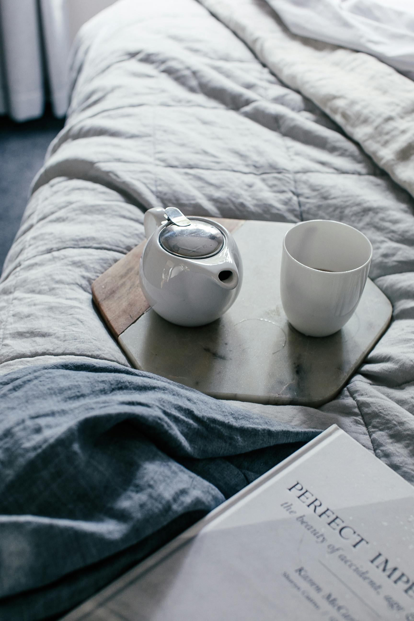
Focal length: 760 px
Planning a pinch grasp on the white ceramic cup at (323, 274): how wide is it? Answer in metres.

Approximately 0.079 metres.

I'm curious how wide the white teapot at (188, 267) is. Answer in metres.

Looks like 0.114 metres.

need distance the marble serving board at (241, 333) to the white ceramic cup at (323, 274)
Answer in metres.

Looks like 0.107 metres.

